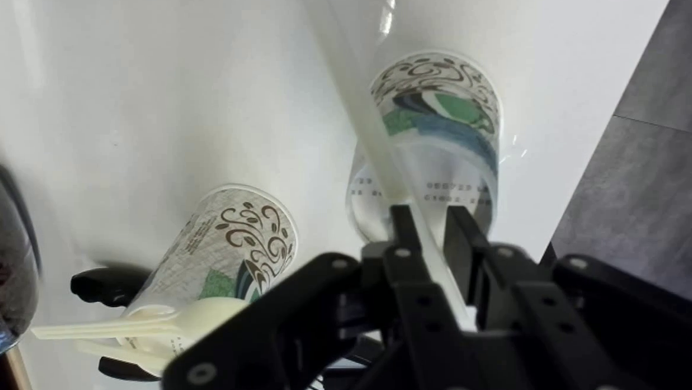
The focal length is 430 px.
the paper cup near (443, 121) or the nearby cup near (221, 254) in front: The paper cup.
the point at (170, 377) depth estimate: 8.1 centimeters.
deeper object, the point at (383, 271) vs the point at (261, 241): The point at (261, 241).
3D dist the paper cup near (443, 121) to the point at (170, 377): 13.9 centimeters.
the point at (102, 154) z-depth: 33.8 centimeters.
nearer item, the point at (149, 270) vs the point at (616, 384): The point at (616, 384).
